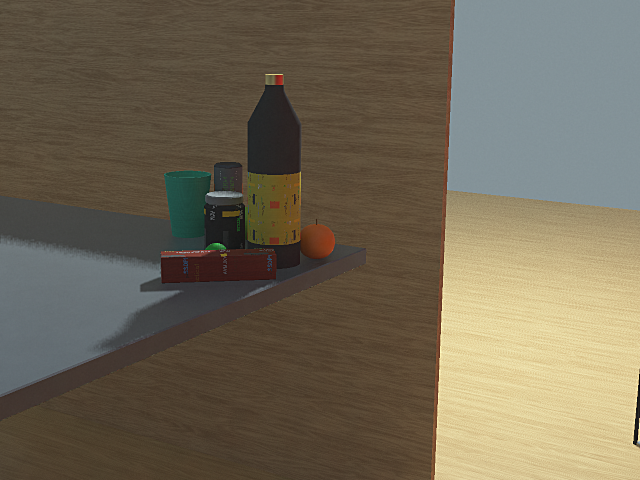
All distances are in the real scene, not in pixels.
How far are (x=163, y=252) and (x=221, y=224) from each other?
150mm

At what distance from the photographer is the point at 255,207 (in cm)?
159.5

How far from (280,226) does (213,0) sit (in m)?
0.821

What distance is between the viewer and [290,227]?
160.3 cm

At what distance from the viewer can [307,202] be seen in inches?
85.80

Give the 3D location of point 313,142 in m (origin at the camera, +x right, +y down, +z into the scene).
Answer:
(-0.014, -0.212, 2.143)

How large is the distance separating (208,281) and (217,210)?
0.557ft

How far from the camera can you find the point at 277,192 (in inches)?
62.21

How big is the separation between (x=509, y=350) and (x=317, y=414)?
3.908 ft

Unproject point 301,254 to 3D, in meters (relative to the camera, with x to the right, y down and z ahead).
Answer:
(-0.032, 0.025, 1.709)

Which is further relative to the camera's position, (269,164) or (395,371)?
(395,371)

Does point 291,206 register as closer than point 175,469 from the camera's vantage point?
Yes

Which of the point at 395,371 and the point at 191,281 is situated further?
the point at 395,371

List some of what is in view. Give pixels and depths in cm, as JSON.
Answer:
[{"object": "cup", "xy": [187, 201], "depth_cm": 180.1}, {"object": "bottle", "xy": [274, 175], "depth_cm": 157.4}]

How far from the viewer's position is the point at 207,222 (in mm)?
1667

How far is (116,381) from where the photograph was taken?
8.473 ft

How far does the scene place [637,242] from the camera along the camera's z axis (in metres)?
4.917

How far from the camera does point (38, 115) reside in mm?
2551
